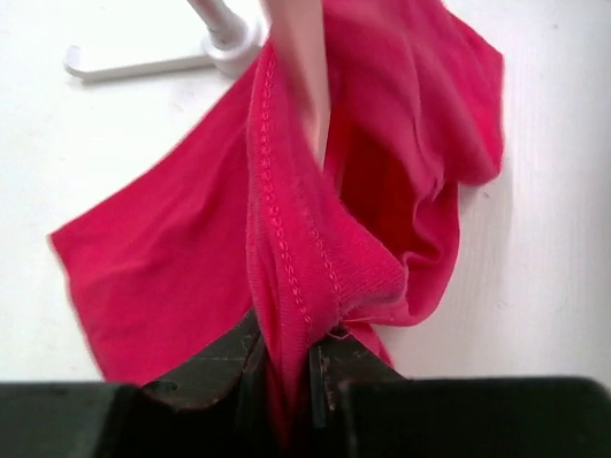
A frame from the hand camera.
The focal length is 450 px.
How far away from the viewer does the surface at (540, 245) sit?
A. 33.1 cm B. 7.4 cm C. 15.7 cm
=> A. 33.1 cm
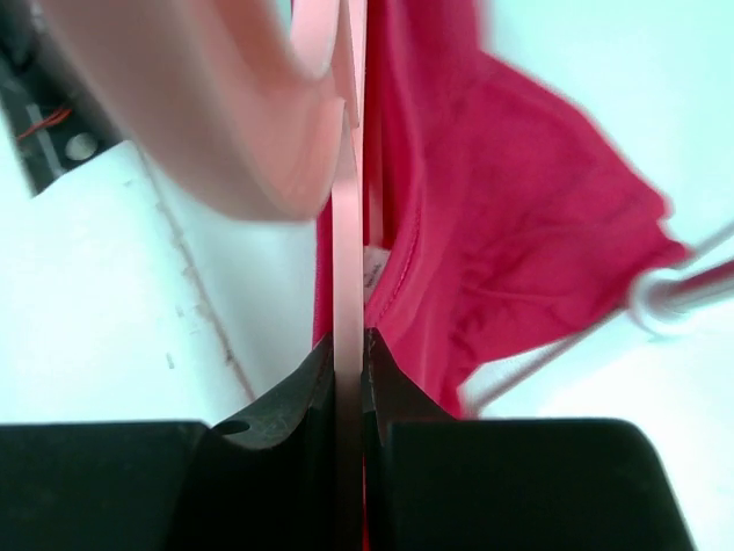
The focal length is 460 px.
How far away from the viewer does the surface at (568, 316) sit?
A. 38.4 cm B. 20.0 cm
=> A. 38.4 cm
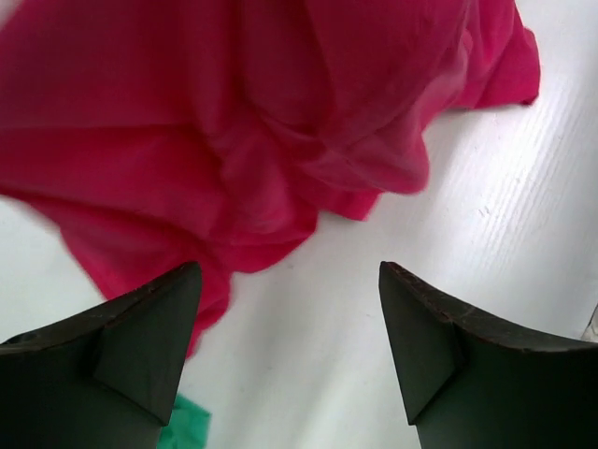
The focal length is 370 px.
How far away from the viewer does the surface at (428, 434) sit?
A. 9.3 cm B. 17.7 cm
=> A. 9.3 cm
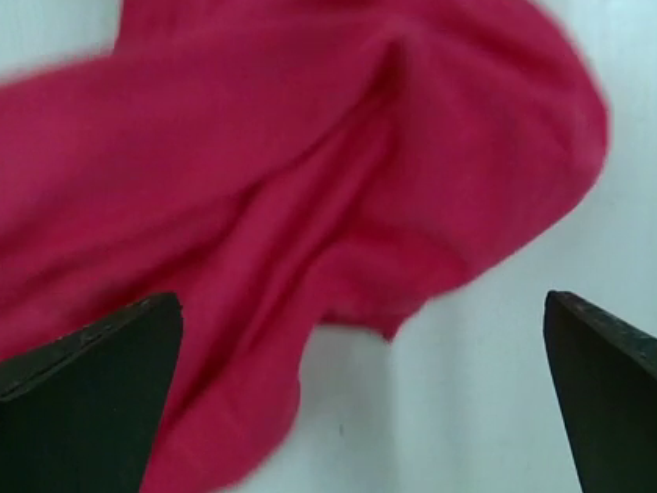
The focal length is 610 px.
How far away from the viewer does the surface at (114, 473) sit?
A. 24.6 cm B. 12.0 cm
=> B. 12.0 cm
